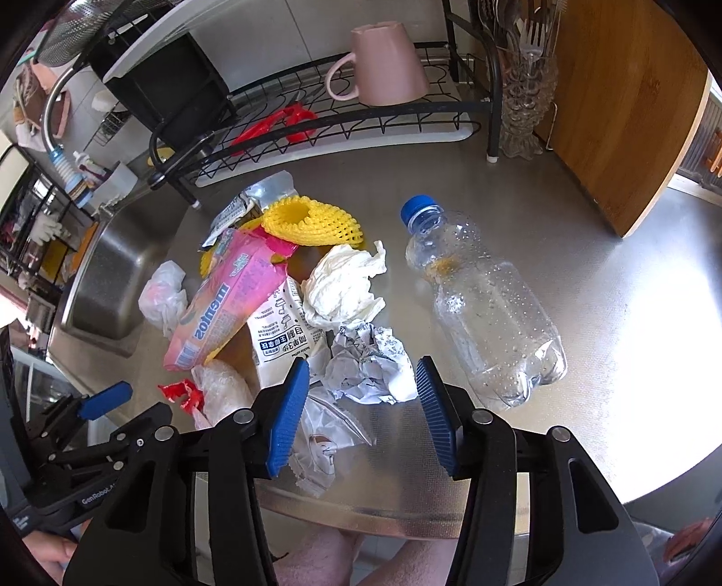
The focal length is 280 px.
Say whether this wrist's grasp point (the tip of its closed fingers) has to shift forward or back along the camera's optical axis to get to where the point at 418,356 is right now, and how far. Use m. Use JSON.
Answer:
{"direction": "forward", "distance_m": 0.059}

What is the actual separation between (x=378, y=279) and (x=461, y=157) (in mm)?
169

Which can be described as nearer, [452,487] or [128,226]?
[452,487]

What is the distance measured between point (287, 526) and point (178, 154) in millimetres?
407

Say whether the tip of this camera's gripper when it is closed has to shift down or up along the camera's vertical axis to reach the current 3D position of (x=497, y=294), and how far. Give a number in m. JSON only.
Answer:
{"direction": "up", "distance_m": 0.038}

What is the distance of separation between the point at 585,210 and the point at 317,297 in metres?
0.27

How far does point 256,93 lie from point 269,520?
60.0 cm

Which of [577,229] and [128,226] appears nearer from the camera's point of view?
[577,229]

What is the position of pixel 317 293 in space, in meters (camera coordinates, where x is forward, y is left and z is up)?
(0.192, 0.030, 0.002)

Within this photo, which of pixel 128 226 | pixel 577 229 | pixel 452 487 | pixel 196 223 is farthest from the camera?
pixel 128 226

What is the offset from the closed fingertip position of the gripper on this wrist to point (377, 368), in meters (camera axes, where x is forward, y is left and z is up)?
(0.008, -0.008, 0.000)

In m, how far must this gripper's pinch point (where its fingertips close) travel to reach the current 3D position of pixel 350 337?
0.03

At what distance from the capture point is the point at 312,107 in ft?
1.01

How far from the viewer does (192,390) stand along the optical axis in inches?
7.75

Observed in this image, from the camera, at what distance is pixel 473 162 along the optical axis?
251 mm

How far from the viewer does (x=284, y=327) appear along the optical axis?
0.662 ft

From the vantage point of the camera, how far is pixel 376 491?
0.15 m

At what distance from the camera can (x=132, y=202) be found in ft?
1.71

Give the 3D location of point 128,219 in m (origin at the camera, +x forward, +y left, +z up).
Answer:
(0.565, 0.662, 0.222)

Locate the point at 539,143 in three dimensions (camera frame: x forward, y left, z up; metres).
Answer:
(0.240, -0.212, 0.181)

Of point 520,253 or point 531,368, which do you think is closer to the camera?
point 531,368

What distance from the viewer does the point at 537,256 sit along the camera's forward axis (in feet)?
0.64

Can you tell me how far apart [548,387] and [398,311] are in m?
0.13

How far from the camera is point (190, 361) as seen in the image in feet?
0.66

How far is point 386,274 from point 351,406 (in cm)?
10.6

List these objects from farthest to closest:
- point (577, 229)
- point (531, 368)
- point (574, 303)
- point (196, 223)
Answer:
point (196, 223) > point (577, 229) > point (574, 303) > point (531, 368)

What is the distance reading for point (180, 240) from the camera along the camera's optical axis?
1.067 feet
